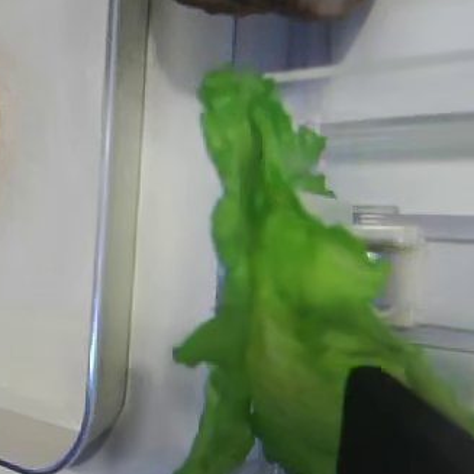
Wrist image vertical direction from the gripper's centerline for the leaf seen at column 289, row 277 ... up
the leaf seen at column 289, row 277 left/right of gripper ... right
